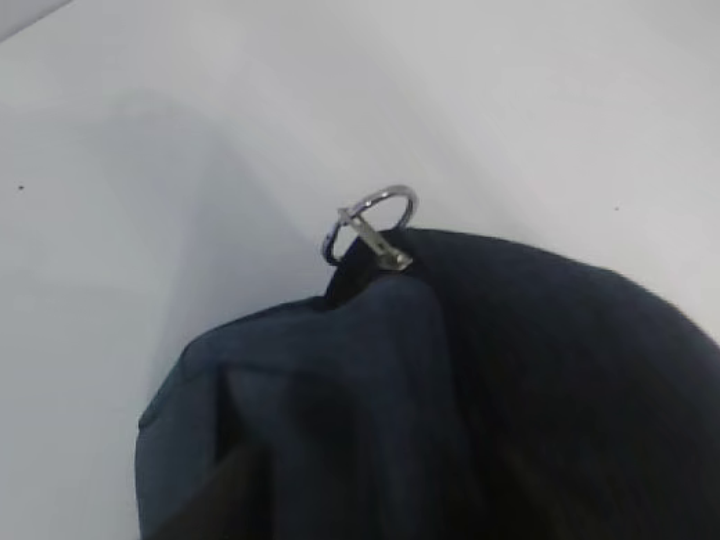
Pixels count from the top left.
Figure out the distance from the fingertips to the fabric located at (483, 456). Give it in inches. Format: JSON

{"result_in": 0.8}

